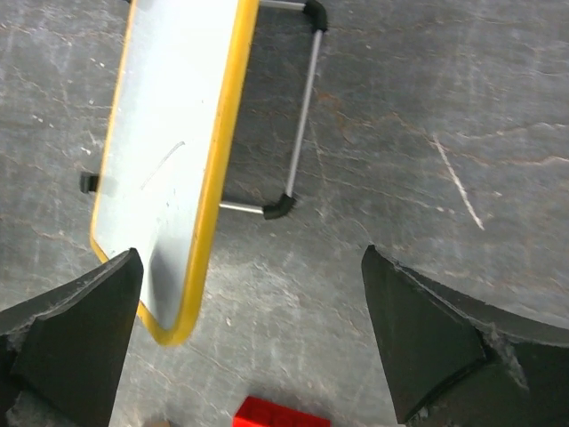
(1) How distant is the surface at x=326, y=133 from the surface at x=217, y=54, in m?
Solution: They're about 0.160 metres apart.
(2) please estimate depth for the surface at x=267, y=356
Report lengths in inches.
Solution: Depth: 11.1 inches.
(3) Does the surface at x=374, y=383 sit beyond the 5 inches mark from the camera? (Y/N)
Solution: Y
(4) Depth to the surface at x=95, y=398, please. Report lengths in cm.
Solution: Its depth is about 10.1 centimetres.
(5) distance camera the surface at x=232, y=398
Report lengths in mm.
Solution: Roughly 286 millimetres.
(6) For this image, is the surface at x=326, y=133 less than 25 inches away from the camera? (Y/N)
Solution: Y
